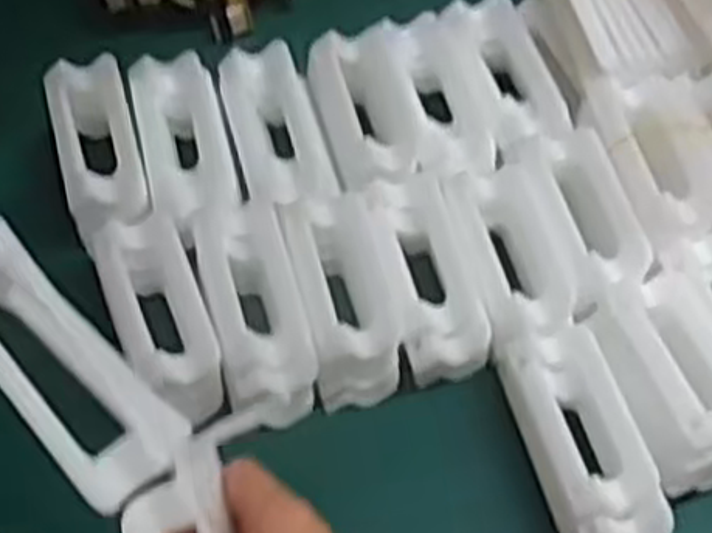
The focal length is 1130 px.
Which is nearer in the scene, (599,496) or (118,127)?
(599,496)

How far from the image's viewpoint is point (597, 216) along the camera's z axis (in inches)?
28.78

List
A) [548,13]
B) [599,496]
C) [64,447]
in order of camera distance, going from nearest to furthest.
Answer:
[64,447] < [599,496] < [548,13]

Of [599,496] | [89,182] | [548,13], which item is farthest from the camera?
[548,13]

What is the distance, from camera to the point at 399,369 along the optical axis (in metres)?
0.70

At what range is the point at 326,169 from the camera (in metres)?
0.75

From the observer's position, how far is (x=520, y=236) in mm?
728

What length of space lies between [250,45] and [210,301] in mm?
219

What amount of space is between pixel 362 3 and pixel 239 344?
364 mm

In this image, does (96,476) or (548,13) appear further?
(548,13)

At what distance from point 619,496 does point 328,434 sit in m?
0.18

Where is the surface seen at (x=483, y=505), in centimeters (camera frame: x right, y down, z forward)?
(7.6, 14.4, 67.6)

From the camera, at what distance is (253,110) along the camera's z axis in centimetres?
78.4

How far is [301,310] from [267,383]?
0.164ft

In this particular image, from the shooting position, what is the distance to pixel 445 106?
0.81m

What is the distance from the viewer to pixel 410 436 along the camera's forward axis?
0.70 metres

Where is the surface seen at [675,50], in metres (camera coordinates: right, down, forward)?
(0.210, -0.142, 0.768)

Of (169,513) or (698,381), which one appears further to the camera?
(698,381)

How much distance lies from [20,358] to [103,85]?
0.38 m

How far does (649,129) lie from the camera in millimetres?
746

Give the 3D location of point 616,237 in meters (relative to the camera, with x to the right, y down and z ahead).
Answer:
(0.162, -0.017, 0.716)

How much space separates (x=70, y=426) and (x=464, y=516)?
1.046ft

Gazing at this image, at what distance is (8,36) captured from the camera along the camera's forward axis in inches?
38.11
